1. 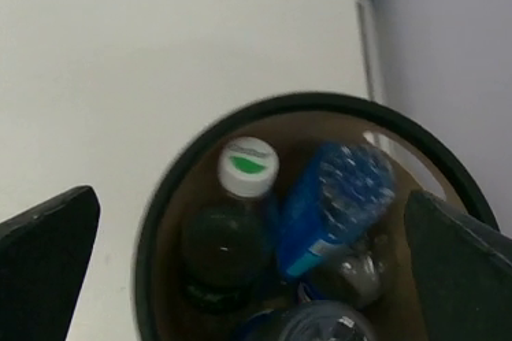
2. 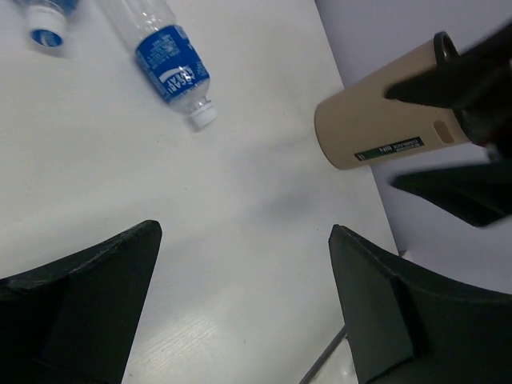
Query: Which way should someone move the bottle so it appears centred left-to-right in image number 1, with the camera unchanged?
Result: left
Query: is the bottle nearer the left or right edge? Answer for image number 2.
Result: left
